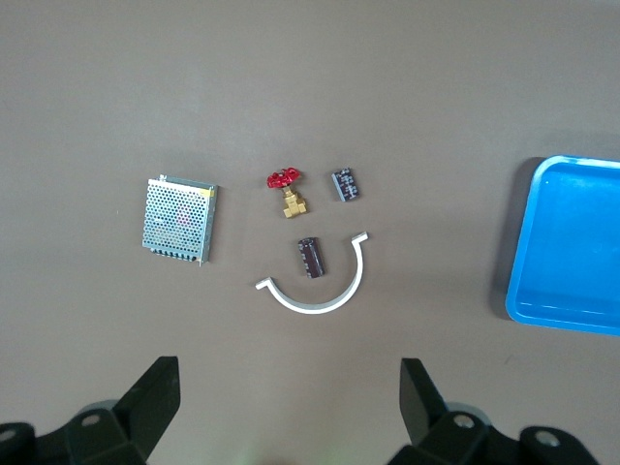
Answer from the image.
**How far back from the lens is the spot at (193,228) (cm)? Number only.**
59.7

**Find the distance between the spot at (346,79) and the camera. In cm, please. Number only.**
57.4

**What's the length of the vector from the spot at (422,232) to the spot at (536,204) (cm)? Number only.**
16.9

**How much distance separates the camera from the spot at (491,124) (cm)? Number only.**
57.3

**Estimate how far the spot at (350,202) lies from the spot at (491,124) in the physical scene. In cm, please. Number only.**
24.7

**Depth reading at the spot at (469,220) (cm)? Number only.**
60.0

